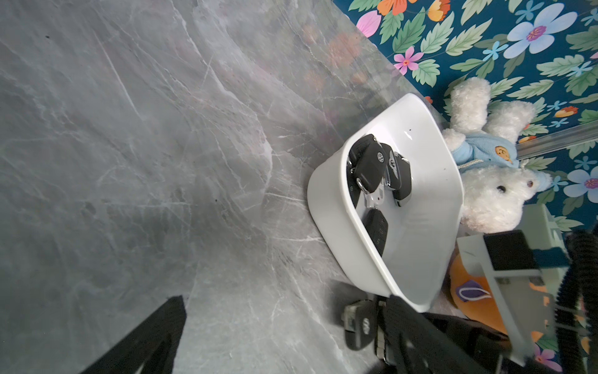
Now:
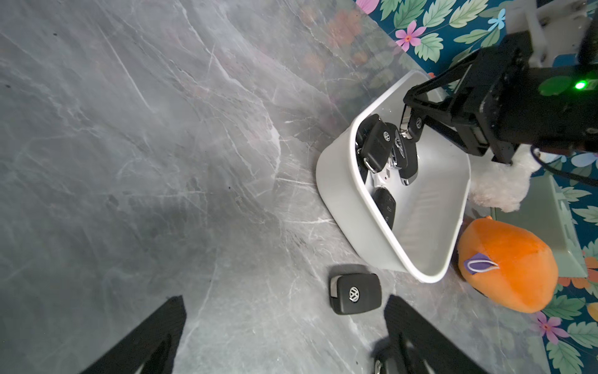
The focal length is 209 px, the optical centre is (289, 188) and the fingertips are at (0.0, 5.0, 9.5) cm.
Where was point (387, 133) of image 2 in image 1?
[381, 154]
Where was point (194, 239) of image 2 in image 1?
[173, 253]
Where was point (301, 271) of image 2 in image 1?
[286, 291]
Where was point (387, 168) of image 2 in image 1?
[380, 188]
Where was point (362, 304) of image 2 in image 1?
[348, 329]
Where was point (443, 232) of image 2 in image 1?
[434, 257]
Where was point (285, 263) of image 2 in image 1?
[270, 282]
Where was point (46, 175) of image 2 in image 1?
[20, 179]
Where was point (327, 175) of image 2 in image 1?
[318, 193]
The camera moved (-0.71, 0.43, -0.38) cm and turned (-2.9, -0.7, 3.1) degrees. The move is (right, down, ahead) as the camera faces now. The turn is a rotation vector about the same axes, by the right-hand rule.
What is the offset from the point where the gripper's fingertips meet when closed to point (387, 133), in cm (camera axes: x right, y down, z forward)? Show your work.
In image 1: (381, 154)
Lens distortion: small
With the camera's turn undone = (381, 154) rotated by (2.9, 0.7, -3.1) degrees = (383, 138)
Shift in y = 138 − 133 = 5 px, too small to triangulate
Estimated depth ≈ 26.1 cm
Right of the camera ≈ 12.3 cm
Down from the camera ≈ -6.4 cm
From the fingertips = (right, down, depth) − fingertips = (12.3, -6.4, 26.1) − (0.0, 5.0, 9.5) = (12.3, -11.4, 16.6) cm
Between the fingers? no
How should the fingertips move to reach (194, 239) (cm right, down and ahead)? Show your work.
In image 1: (173, 253)
Lens distortion: small
With the camera's turn undone = (173, 253) rotated by (2.9, 0.7, -3.1) degrees = (181, 247)
Shift in x = 181 − 194 = -13 px
Pixels from centre = 181 − 289 = -108 px
Depth = (focal length × move right − pixels from centre × move ahead) ÷ shift = (209 × (-0.71) − (-108) × (-0.38)) ÷ (-13) = (-148.39 − 41.04) ÷ (-13) = -189.43 ÷ (-13) = 14.6 cm
Right of the camera ≈ -6.6 cm
Down from the camera ≈ 3.3 cm
From the fingertips = (right, down, depth) − fingertips = (-6.6, 3.3, 14.6) − (0.0, 5.0, 9.5) = (-6.6, -1.7, 5.1) cm
Between the fingers? no
